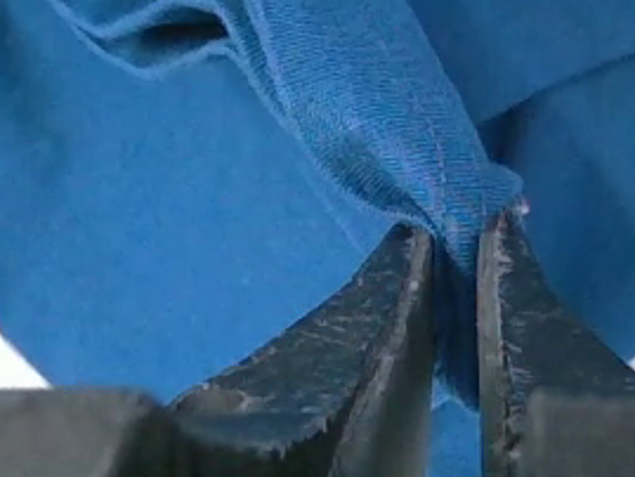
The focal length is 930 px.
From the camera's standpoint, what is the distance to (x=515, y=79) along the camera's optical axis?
0.708 feet

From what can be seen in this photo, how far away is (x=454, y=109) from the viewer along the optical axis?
0.145m

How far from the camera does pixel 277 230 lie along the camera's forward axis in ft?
0.831

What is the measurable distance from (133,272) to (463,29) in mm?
120

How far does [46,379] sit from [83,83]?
3.54 inches

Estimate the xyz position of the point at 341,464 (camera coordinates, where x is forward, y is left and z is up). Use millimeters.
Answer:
(53, -1, -12)

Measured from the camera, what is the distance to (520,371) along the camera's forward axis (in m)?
0.084

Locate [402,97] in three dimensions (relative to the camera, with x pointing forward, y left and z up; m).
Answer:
(0.141, -0.013, 0.021)

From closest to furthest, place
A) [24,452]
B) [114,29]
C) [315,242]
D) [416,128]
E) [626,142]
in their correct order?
1. [24,452]
2. [416,128]
3. [114,29]
4. [626,142]
5. [315,242]

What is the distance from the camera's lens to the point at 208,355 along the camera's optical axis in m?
0.273

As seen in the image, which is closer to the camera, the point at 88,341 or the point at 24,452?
the point at 24,452

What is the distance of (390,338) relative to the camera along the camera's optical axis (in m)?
0.095

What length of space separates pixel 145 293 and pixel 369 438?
22.0cm

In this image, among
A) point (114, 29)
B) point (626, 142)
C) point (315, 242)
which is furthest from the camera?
point (315, 242)

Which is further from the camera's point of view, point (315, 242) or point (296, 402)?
point (315, 242)

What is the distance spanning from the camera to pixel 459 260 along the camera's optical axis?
129 millimetres

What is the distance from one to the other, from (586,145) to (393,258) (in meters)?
0.112

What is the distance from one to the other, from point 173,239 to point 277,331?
3.9 centimetres

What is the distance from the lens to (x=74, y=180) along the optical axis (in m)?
0.281

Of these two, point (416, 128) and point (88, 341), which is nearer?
point (416, 128)

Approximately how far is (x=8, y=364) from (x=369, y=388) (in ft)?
0.823

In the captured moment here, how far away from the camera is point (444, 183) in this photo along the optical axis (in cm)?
13.5

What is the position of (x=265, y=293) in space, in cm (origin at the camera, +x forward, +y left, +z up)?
(26.0, 1.3, -1.4)
